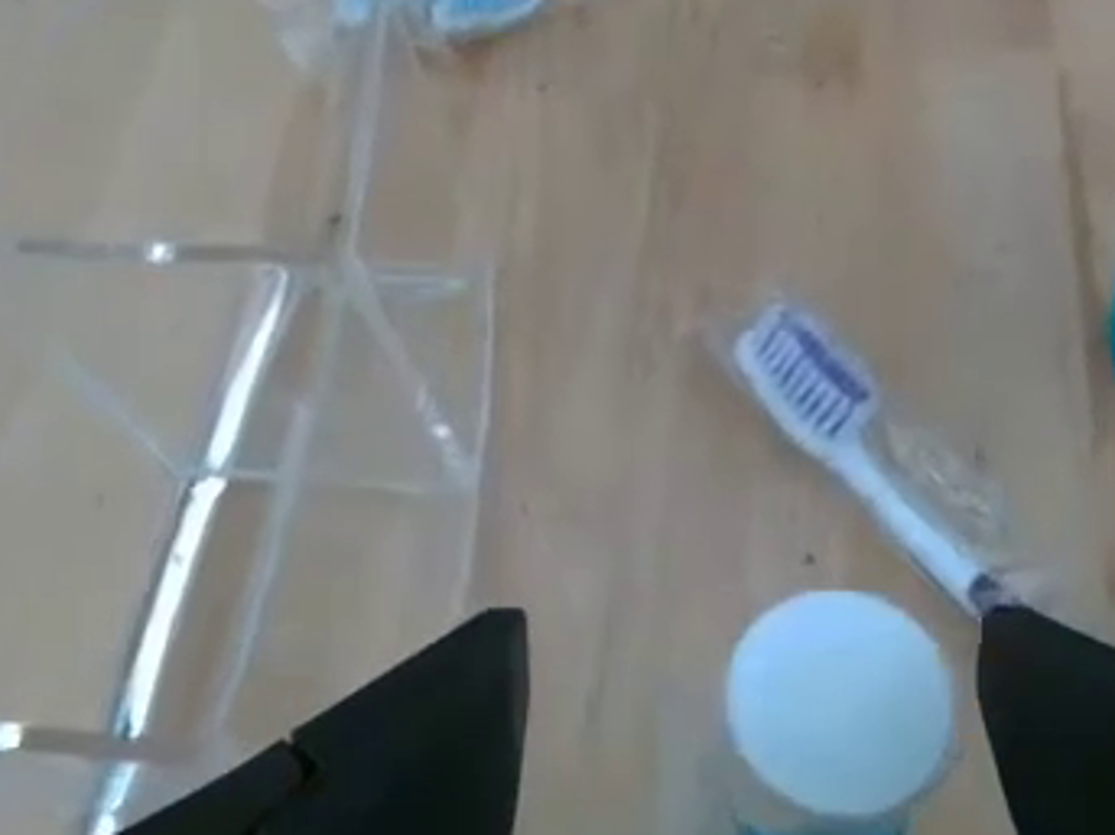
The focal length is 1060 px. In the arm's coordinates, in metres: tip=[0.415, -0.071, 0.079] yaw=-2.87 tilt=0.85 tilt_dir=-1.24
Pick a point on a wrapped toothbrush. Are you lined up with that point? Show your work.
Wrapped toothbrush: at (882, 472)
Spot straight below the gripper: (743, 801)
Gap right in the image ≈ 0.029 m
Gap up in the image ≈ 0.058 m
Image right, in the arm's axes = (cos(yaw), sin(yaw)) = (cos(-2.87), sin(-2.87)) = (-0.963, -0.268)
Image up, in the arm's axes = (-sin(yaw), cos(yaw)) = (0.268, -0.963)
Move = gap right * image right + gap up * image up = 0.029 * (-0.963, -0.268) + 0.058 * (0.268, -0.963) = (-0.012, -0.064) m
Target = tip + move = (0.415, -0.071) + (-0.012, -0.064) = (0.403, -0.135) m
Distance to move = sqrt((-0.012)^2 + (-0.064)^2) = 0.065 m
Lined up (within 0.02 m)? 0.065 >= 0.02, so no
